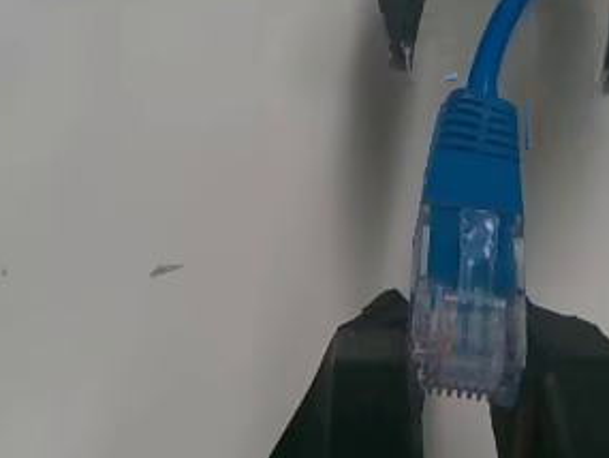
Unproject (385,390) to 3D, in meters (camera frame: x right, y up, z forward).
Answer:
(0.007, -0.014, 0.074)

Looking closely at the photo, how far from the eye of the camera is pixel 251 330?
17.6cm

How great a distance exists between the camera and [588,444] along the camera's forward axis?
0.217 feet

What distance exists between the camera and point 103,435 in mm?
165

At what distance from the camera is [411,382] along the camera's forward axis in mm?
77

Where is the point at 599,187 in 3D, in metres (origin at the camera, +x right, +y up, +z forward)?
(0.067, 0.009, 0.187)

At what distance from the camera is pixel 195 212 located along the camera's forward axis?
20.0 centimetres

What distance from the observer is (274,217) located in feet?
0.644

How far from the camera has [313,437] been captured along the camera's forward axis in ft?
0.233

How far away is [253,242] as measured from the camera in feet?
0.629

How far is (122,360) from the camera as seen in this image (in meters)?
0.176

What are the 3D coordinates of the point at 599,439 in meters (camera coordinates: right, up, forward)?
(0.024, -0.017, 0.066)

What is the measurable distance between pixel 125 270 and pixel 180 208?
0.067ft

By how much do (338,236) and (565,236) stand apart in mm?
50
